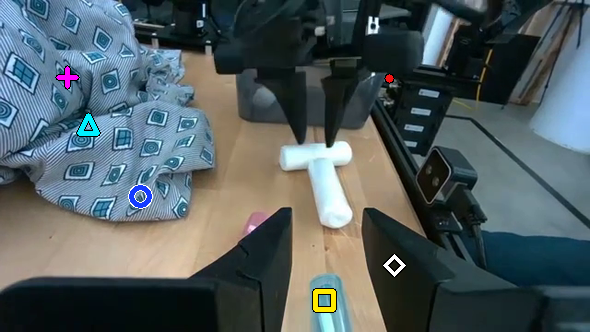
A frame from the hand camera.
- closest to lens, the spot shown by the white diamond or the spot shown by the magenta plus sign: The spot shown by the white diamond
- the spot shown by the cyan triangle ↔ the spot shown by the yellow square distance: 207 millimetres
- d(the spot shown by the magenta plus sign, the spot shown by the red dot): 514 millimetres
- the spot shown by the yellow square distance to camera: 176 millimetres
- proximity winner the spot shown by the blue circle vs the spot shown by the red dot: The spot shown by the blue circle
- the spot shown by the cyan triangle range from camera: 218 millimetres
